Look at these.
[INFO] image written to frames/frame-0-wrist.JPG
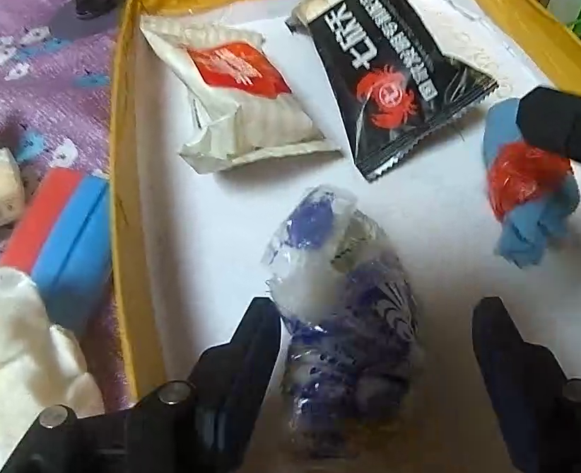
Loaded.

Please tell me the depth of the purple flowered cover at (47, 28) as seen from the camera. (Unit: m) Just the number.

0.277

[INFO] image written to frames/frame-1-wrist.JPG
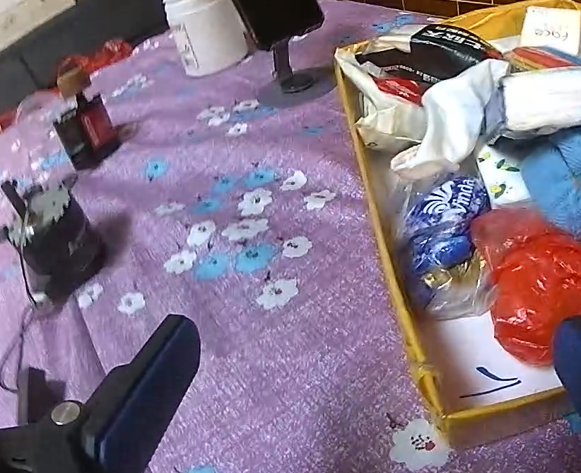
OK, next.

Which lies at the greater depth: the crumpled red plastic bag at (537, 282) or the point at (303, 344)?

point at (303, 344)

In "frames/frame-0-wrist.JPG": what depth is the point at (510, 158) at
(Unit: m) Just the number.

0.162

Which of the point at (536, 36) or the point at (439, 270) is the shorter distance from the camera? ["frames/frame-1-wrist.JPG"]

point at (439, 270)

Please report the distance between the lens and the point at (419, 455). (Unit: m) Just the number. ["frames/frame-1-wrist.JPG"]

0.142

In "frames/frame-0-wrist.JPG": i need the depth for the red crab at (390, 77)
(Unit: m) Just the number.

0.181

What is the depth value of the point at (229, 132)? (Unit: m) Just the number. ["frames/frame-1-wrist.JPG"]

0.371

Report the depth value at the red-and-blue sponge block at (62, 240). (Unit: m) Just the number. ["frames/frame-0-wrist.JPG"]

0.165

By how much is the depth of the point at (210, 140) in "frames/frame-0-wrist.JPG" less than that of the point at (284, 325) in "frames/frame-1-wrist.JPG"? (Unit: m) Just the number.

0.056

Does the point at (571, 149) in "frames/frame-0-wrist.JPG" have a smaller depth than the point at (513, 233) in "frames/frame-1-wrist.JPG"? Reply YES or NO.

YES

